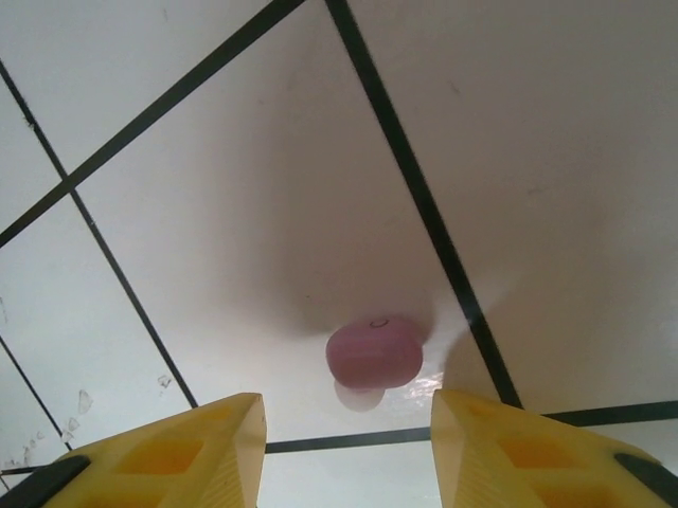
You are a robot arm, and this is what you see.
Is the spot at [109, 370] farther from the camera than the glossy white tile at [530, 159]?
yes
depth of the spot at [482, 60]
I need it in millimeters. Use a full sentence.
In camera coordinates, the spot at [482, 60] has a depth of 70 mm.
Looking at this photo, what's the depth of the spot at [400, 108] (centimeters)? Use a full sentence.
The spot at [400, 108] appears at a camera distance of 7.9 cm.
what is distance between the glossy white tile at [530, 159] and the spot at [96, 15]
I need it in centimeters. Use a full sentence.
The direct distance between the glossy white tile at [530, 159] and the spot at [96, 15] works out to 10.5 cm.
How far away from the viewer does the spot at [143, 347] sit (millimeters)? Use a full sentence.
From where the picture was taken, the spot at [143, 347] is about 140 mm away.
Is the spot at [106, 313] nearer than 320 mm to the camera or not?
yes
